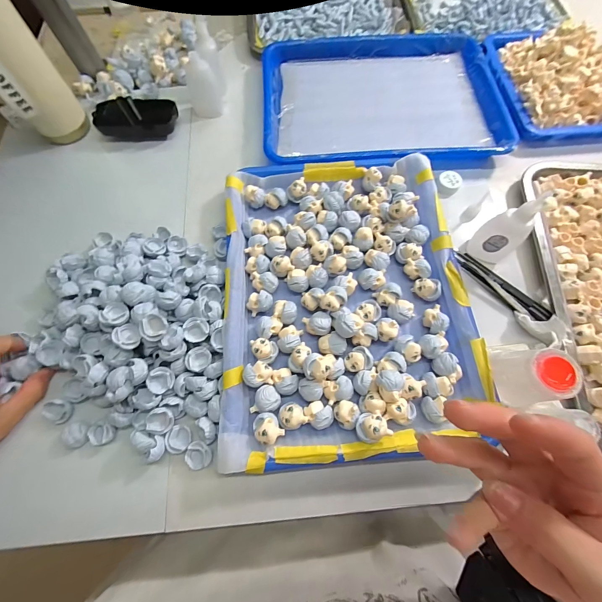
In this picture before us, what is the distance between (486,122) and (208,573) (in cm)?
63.6

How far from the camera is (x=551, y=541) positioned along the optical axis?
0.132 metres

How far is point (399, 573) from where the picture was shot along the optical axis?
0.796 ft

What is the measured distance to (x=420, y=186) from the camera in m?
0.352

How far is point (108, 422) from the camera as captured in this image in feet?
0.883

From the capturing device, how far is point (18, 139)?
1.387 ft

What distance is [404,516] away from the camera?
294 millimetres

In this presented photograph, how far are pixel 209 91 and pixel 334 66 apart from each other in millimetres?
206

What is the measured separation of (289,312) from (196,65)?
13.83 inches

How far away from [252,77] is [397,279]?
0.403m

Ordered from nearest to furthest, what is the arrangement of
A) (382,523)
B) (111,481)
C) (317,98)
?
(111,481) < (382,523) < (317,98)

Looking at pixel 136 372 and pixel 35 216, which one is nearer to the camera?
pixel 136 372

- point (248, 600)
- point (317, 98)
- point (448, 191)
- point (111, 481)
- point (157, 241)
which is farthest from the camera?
point (317, 98)

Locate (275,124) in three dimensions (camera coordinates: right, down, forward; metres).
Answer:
(-0.036, -0.248, 0.401)

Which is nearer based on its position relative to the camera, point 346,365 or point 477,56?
point 346,365

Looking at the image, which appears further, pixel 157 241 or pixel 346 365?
pixel 157 241

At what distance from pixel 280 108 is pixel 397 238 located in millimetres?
274

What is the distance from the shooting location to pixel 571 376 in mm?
226

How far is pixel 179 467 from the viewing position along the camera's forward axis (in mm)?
268

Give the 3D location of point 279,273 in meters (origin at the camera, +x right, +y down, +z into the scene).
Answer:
(-0.024, -0.031, 0.320)

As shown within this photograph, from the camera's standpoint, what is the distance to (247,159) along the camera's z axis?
1.311 ft

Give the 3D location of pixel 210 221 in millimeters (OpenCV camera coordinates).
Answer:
(-115, -101, 363)

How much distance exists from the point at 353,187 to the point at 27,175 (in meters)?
0.459
